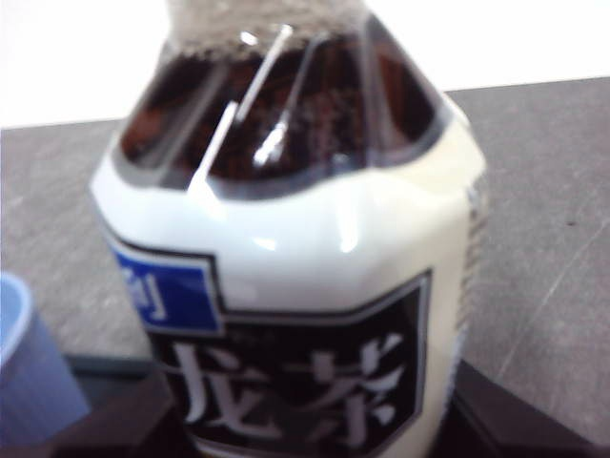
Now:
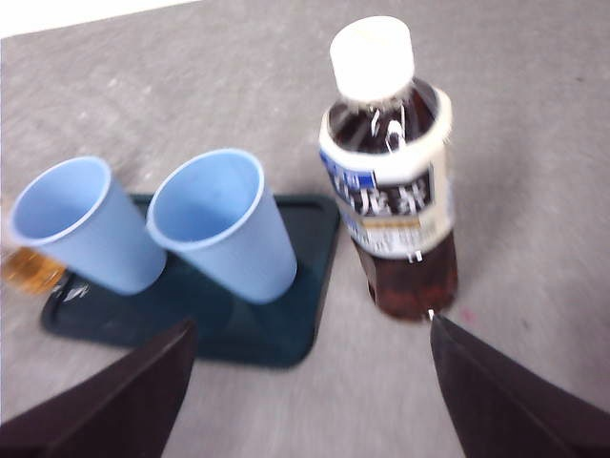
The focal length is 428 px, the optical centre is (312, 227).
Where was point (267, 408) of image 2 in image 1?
out of view
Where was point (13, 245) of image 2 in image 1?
out of view
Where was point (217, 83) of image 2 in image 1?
hidden
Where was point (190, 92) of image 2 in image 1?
[70, 209]
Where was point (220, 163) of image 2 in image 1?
out of view
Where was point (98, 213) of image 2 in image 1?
out of view
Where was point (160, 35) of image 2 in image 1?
[64, 149]
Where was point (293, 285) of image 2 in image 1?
out of view
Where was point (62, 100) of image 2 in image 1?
out of view
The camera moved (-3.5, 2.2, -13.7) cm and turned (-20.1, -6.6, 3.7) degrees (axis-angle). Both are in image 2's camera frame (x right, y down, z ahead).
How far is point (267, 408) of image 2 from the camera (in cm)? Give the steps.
Same point in image 1: out of view, so can't triangulate
Depth ~ 30.3 cm
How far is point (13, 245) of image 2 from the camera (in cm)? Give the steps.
Same point in image 1: out of view, so can't triangulate
Depth ~ 39.0 cm
